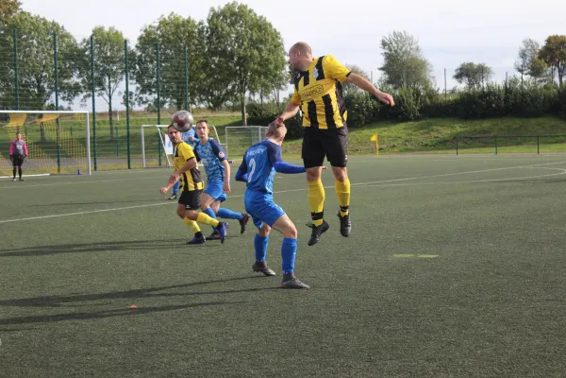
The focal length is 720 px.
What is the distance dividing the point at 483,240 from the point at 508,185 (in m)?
10.6

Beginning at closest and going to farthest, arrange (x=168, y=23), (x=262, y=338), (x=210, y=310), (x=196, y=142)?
(x=262, y=338) < (x=210, y=310) < (x=196, y=142) < (x=168, y=23)

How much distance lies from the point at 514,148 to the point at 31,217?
41.0m

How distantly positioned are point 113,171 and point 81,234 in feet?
79.6

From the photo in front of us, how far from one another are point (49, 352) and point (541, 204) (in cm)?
1183

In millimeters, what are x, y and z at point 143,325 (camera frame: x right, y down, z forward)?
(-1100, 1078, 5684)

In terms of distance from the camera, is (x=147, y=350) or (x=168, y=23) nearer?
(x=147, y=350)

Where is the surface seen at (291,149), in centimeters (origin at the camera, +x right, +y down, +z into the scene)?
(68, -330, 6056)

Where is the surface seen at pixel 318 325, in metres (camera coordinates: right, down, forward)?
(0.27, 1.05, 5.54)

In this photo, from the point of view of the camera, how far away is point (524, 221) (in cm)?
1195

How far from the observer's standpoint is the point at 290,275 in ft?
23.5

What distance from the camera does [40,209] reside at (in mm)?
16359

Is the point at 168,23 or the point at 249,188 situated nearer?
the point at 249,188

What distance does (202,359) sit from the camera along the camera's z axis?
4688 millimetres

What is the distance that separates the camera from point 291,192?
19766mm

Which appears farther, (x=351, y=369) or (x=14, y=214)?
(x=14, y=214)

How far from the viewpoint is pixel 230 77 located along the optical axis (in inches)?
2886

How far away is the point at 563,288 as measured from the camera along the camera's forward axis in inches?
262

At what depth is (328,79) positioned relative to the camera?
7348mm

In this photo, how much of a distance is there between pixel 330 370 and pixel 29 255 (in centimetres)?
633

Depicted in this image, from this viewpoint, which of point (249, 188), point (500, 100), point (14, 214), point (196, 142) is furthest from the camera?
point (500, 100)

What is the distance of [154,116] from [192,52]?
110 ft

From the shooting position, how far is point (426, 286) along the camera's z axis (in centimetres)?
695
